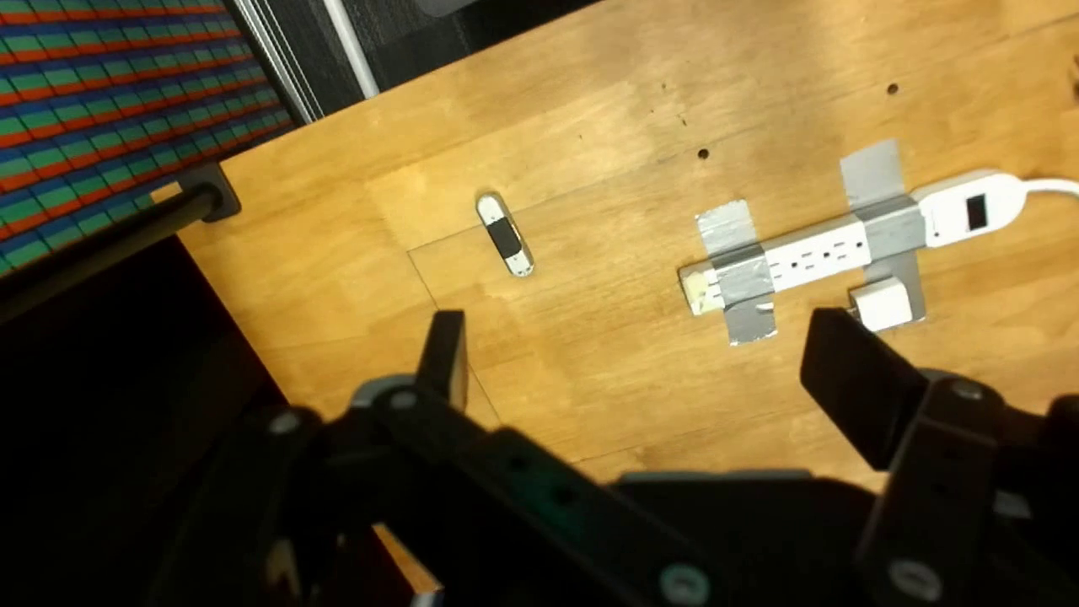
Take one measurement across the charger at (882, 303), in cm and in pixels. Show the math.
Actual size ≈ 4.8 cm
Edge pixels: (875, 282), (890, 327)
Apparent size = √((890 - 875)² + (327 - 282)²) = 47 px
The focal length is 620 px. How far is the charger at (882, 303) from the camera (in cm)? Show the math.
Depth = focal length × actual size / apparent size = 620 × 4.8 / 47 = 63.3 cm
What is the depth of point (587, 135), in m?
0.564
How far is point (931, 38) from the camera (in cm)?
49.7
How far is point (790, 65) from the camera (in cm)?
51.8
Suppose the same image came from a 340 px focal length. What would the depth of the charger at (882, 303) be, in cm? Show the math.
Depth = focal length × actual size / apparent size = 340 × 4.8 / 47 = 34.7 cm
